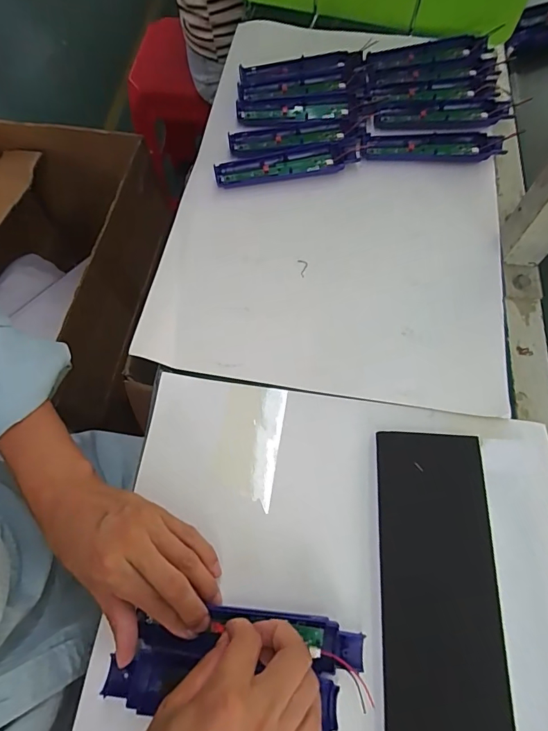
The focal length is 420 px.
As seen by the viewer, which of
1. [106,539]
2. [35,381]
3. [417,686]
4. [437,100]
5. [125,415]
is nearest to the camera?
[106,539]

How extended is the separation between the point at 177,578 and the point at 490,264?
0.432 metres

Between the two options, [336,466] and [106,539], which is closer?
[106,539]

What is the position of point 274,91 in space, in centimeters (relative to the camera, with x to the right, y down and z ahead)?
(0.0, -36.4, 56.1)

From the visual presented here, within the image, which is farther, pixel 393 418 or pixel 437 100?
pixel 437 100

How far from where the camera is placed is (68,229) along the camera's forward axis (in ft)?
3.906

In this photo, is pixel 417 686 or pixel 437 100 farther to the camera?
pixel 437 100

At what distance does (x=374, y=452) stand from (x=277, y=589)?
0.465ft

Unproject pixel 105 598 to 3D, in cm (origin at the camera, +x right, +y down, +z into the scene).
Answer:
(-12.3, 17.0, 30.9)

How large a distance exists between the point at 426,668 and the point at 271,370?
1.091 ft

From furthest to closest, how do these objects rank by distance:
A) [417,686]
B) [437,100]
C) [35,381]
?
1. [437,100]
2. [417,686]
3. [35,381]

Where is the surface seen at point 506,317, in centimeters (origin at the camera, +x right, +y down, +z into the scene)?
(24.5, -5.1, 44.7)

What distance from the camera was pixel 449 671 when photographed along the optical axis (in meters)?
0.410

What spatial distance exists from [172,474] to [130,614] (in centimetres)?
11.0

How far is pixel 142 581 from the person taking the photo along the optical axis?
29.8cm

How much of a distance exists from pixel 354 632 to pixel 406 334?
0.273 metres

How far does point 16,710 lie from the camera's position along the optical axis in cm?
27.5

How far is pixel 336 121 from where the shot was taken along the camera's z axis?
0.536 m

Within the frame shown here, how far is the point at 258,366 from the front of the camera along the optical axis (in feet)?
1.370

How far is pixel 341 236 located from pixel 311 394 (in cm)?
19.3

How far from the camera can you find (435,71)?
59.8 cm

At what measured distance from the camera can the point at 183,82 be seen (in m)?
0.999

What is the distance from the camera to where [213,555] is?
13.38 inches
